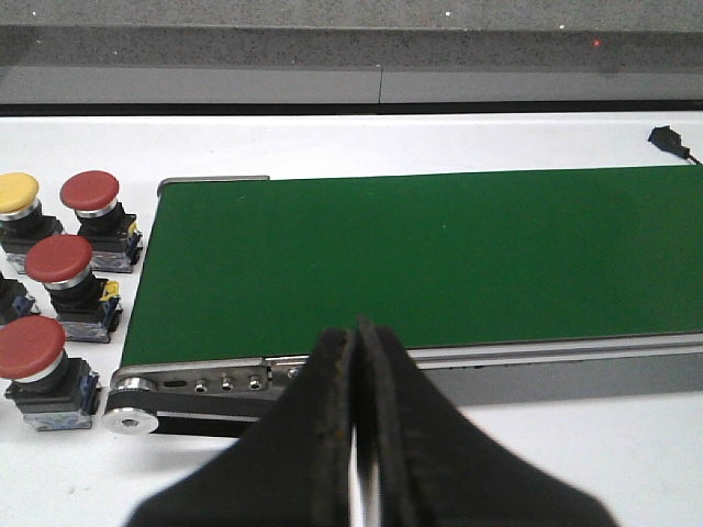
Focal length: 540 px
(1) the depth at the spot at (624, 182)? Tell me briefly.
Solution: Looks like 40.5 cm.
(2) Which sits further from the lens, the spot at (249, 324) or the spot at (208, 190)? Answer in a sentence.
Solution: The spot at (208, 190) is deeper.
(3) Is the gap between the camera and the spot at (19, 356) smaller than 55 cm? Write 1 for yes and 0 for no.
Solution: 1
(4) How far is it from the spot at (624, 182) over to the spot at (19, 356)? Tell me briefly.
Solution: Around 40.9 cm, point to point.
